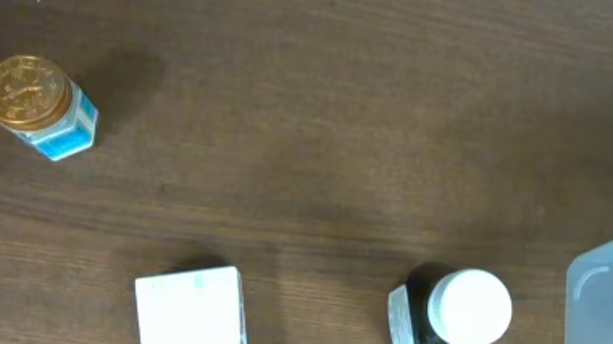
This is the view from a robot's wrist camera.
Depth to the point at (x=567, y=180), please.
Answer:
About 0.329 metres.
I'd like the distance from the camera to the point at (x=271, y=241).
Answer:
About 0.313 metres.
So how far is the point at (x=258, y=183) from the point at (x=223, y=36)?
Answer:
About 0.104 metres.
